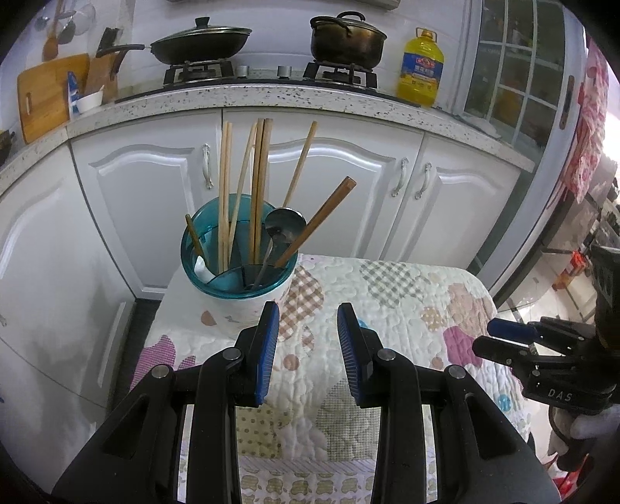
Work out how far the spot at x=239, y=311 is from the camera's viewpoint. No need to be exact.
8 in
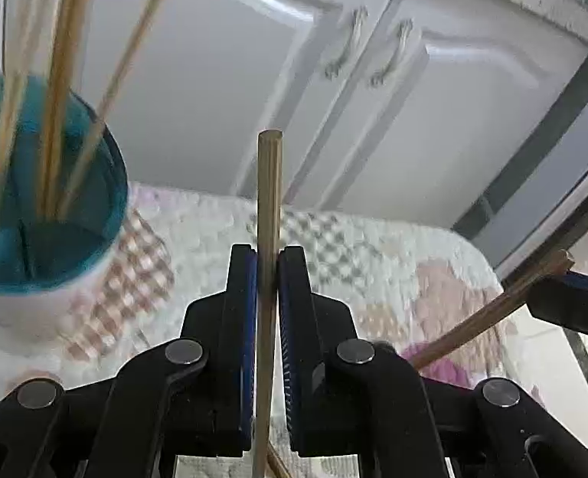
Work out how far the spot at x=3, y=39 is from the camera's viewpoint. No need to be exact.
17 in
